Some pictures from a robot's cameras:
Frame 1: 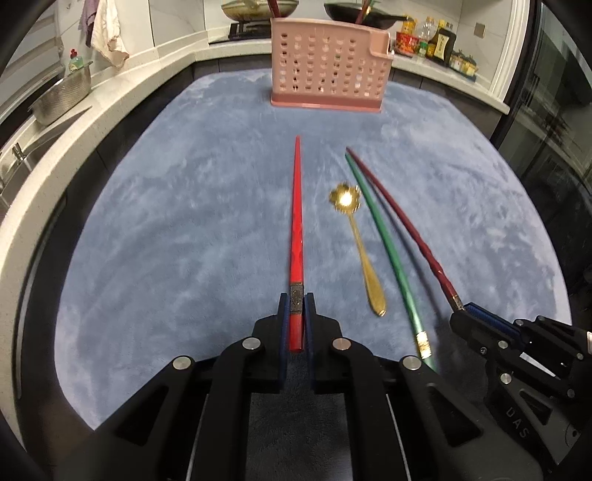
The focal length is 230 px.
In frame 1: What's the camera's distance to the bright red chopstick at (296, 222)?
18.4 centimeters
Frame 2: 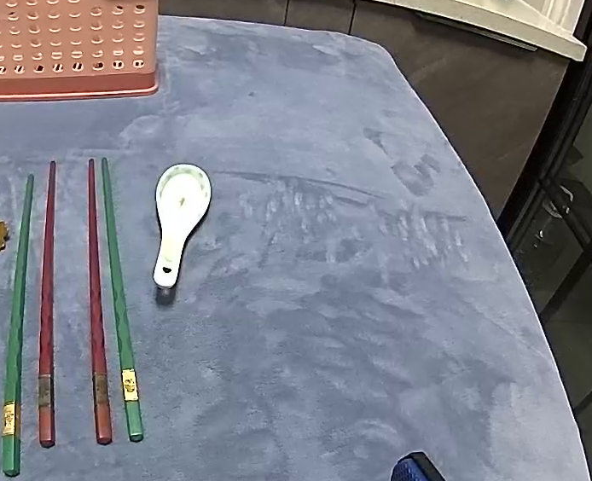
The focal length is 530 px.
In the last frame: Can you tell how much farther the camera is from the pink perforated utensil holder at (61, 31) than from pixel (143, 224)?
6.3 centimeters
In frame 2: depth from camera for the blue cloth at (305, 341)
30.9 centimeters
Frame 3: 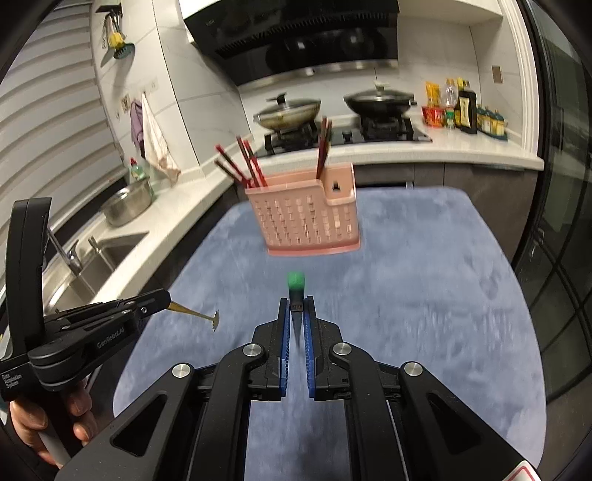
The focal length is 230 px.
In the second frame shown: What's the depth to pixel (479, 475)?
26.7 centimeters
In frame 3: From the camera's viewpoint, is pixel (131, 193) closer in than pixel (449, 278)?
No
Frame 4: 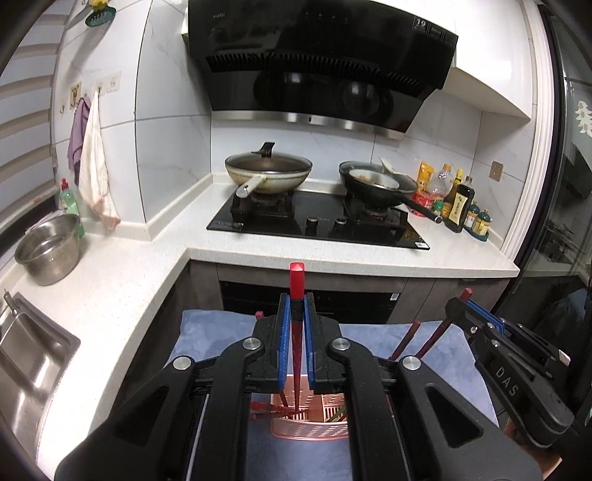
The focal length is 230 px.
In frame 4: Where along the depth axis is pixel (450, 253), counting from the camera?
71.1 centimeters
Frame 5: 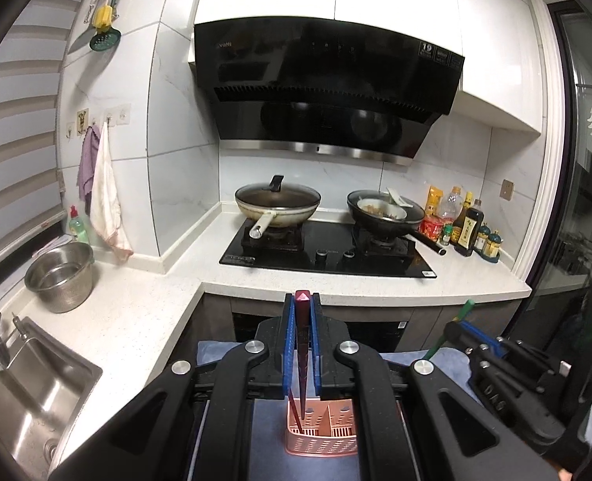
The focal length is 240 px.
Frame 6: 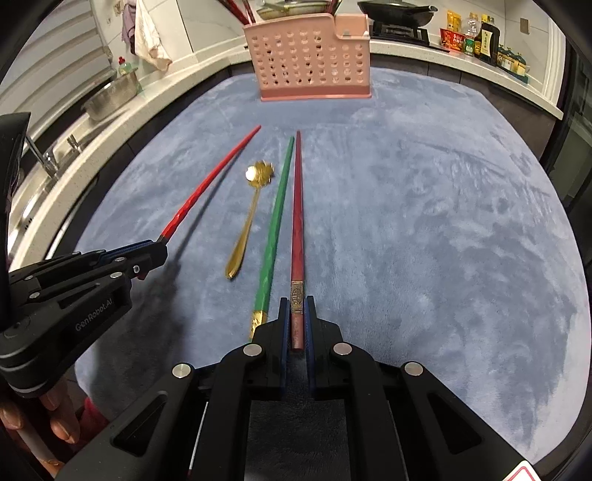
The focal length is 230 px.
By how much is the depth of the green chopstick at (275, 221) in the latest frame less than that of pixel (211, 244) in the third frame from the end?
43.6 centimeters
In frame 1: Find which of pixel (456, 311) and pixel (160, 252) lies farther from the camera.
Pixel (160, 252)
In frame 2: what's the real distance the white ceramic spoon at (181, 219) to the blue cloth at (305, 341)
12.1 centimeters
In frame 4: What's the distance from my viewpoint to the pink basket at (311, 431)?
22.3 centimeters
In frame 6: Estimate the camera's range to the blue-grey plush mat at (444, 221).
15.9 centimeters
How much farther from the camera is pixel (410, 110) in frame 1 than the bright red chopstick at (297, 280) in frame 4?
23.5 centimeters
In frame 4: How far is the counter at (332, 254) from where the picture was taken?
63.4 centimeters
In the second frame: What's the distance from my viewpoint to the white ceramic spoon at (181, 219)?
35.5 centimeters
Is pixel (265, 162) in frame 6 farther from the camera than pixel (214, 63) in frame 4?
No
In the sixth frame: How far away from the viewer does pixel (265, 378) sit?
6.5 centimeters
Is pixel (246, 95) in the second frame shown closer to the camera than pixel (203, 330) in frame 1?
No
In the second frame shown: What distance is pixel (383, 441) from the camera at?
27.1 centimeters
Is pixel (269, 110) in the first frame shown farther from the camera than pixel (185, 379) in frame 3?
Yes
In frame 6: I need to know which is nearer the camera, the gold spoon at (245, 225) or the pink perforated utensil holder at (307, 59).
The gold spoon
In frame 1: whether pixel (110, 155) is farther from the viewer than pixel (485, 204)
Yes
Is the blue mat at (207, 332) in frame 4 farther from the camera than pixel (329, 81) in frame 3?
No
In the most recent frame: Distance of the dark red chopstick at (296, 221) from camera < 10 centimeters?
No
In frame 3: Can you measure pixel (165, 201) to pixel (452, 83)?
149.8 centimeters
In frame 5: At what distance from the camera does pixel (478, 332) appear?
14.9 centimeters
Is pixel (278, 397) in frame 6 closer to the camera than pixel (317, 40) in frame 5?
Yes
